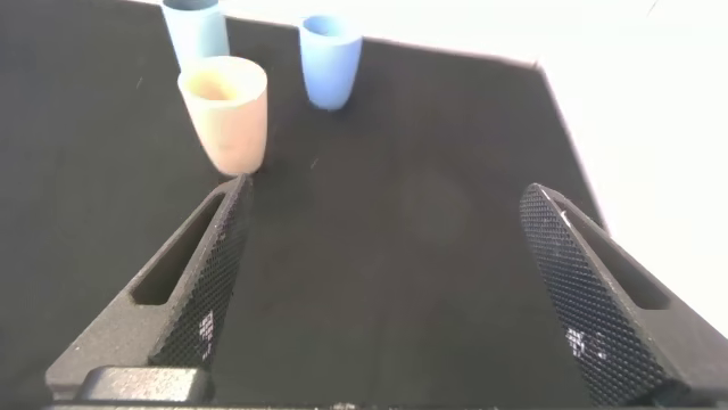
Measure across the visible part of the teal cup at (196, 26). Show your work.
Physical size ≈ 6.8 cm
Endpoints: (170, 35), (224, 18)
Size in pixels = √((224 − 170)² + (35 − 18)²) = 57 px
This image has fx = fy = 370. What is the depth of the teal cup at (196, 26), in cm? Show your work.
Distance from the camera = focal length × physical size / size in pixels = 370 × 6.8 / 57 = 44.1 cm
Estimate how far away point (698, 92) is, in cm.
36.0
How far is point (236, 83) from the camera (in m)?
0.377
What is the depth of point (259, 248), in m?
0.352
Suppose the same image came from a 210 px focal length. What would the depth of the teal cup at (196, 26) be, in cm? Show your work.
Distance from the camera = focal length × physical size / size in pixels = 210 × 6.8 / 57 = 25.1 cm
